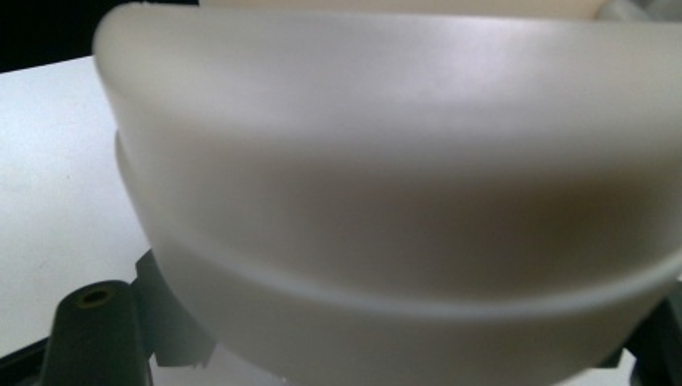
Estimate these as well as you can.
How distant is the spot at (26, 279) from the spot at (58, 219) (metres)?
0.04 meters
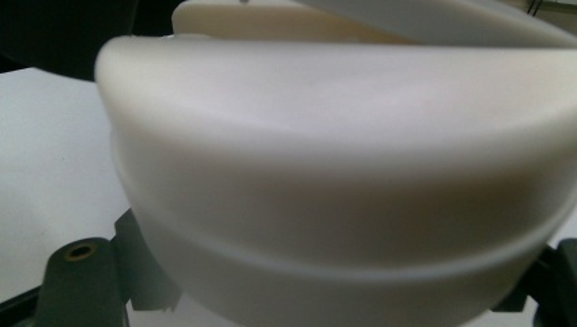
How distant is the spot at (95, 185) from the spot at (64, 86) (metres)?
0.17 meters
